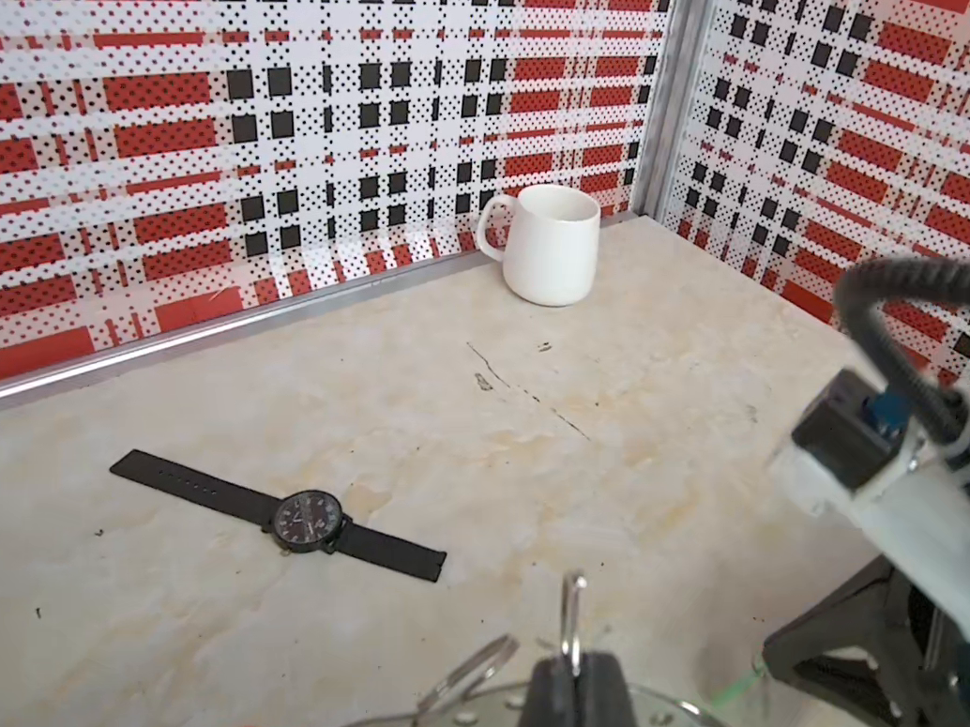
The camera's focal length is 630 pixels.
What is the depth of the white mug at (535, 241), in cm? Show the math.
Real span ≈ 11.0 cm
Opposite edges: (530, 300), (541, 184)
Span in pixels = √((541 - 530)² + (300 - 184)²) = 117 px
Distance = focal length · real span / span in pixels = 630 · 11.0 / 117 = 59.2 cm
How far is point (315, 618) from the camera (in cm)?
35.0
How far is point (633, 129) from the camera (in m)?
0.835
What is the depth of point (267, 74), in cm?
50.3
